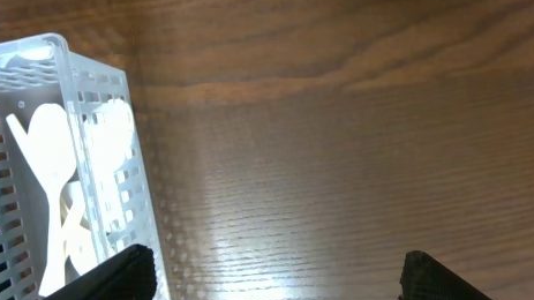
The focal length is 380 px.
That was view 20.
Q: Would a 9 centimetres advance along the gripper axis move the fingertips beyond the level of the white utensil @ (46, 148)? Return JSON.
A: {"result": false}
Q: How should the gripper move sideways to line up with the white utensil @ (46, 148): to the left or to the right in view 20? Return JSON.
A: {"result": "left"}
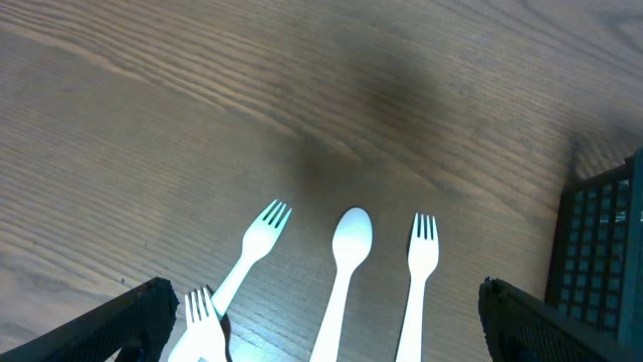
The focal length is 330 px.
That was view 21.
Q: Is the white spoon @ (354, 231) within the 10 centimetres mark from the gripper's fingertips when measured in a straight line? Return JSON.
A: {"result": false}
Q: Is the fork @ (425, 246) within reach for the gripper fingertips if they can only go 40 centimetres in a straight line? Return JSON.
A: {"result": true}
